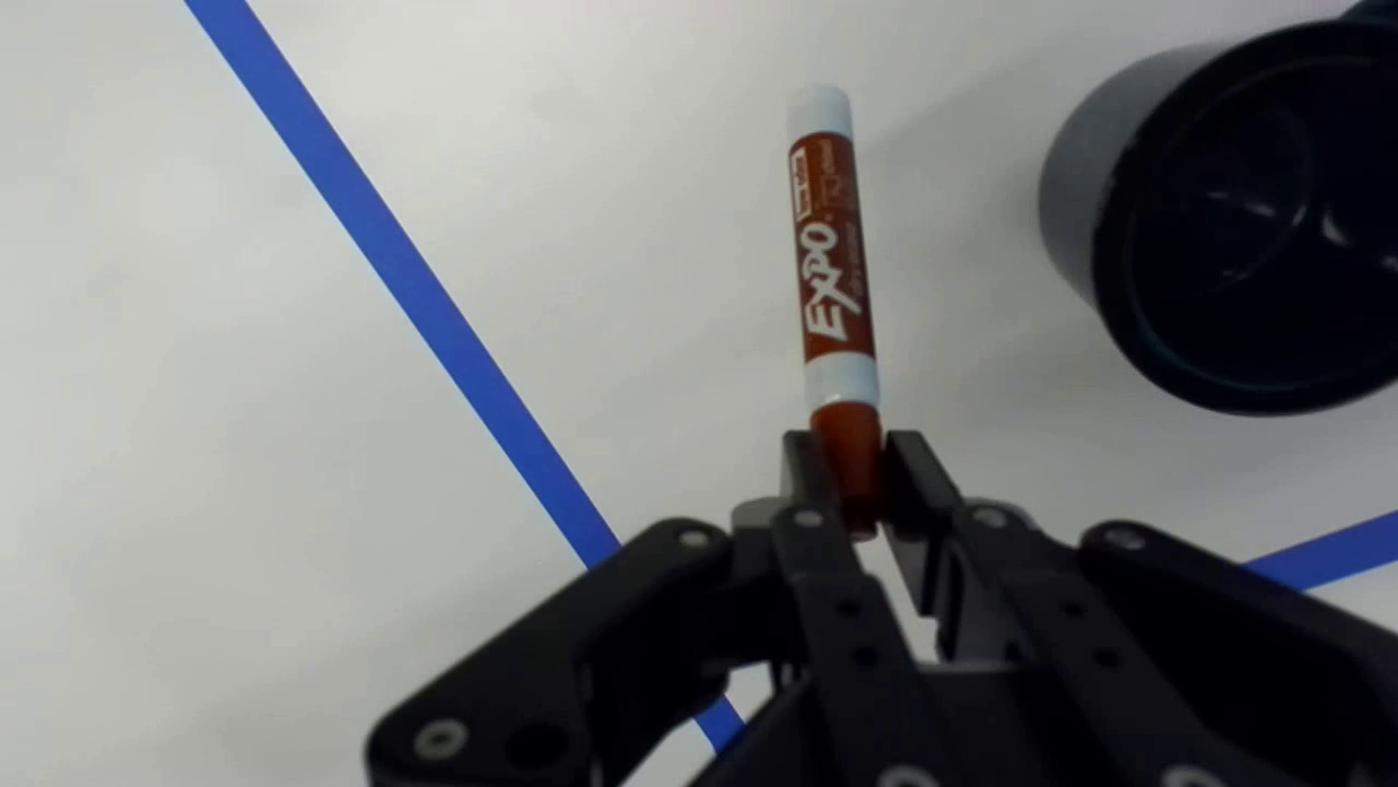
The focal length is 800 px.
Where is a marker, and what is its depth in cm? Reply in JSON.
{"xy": [832, 277], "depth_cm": 18.6}
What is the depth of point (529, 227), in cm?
33.5
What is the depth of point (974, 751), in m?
0.084
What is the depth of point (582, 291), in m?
0.343
